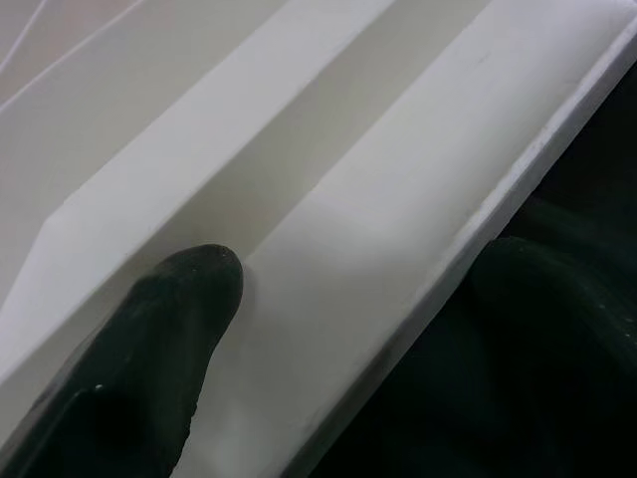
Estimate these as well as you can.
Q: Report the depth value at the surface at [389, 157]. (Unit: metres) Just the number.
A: 0.123
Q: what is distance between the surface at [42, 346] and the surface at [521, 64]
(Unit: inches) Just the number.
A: 6.1
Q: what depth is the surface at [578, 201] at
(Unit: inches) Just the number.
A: 4.0
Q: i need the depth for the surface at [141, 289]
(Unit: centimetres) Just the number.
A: 6.7
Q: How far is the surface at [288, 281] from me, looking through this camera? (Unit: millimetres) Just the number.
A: 113
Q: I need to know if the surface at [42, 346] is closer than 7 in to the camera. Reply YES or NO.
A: YES.
